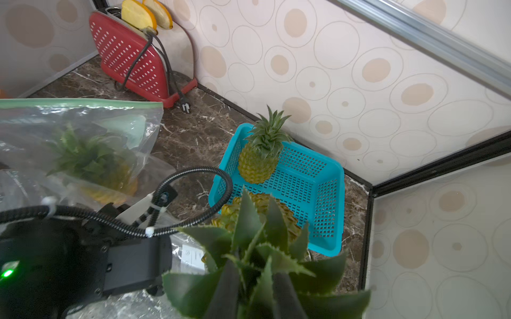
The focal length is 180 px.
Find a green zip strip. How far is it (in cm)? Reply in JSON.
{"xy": [59, 102], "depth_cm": 24.8}
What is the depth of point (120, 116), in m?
0.292
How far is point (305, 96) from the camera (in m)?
0.575
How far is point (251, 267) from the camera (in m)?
0.079
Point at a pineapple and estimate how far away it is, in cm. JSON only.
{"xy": [258, 160], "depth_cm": 46.5}
